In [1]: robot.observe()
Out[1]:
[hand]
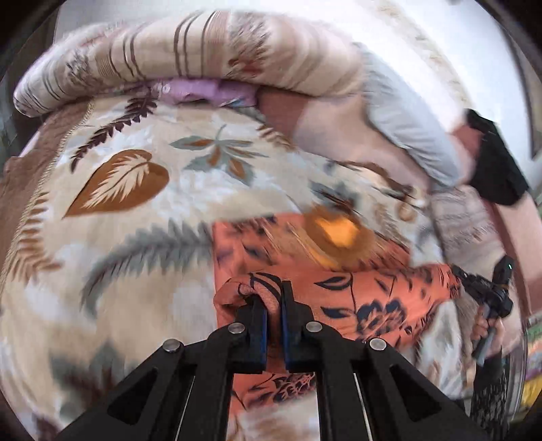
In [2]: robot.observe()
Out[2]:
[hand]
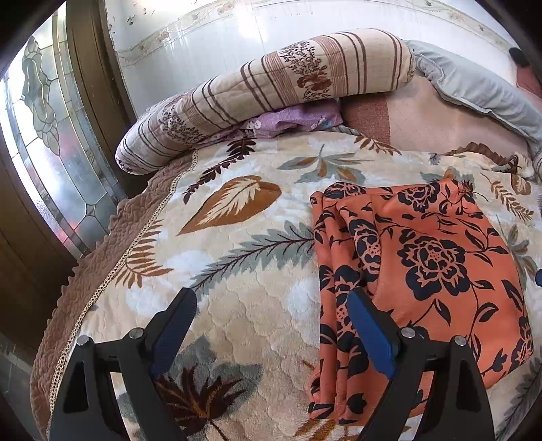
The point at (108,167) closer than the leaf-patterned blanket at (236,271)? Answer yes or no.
No.

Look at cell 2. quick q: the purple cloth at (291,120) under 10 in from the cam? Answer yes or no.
No.

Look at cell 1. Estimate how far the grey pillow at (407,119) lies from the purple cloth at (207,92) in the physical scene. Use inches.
Approx. 18.1 in.

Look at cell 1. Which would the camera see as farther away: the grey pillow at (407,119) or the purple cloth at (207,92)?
The grey pillow.

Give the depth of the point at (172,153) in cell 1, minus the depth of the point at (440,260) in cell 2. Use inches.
6.6 in.

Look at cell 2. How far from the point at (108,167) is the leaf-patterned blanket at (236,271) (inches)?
Approx. 30.9 in.

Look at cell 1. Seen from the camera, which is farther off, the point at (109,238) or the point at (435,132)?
The point at (435,132).

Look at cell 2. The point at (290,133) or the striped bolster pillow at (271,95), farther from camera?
The point at (290,133).

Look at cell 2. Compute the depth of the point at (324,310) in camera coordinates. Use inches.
Approx. 6.1 in.

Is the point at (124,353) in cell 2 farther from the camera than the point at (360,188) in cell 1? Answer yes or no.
No.

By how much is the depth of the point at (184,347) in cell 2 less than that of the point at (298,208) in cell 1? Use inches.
7.7 in.

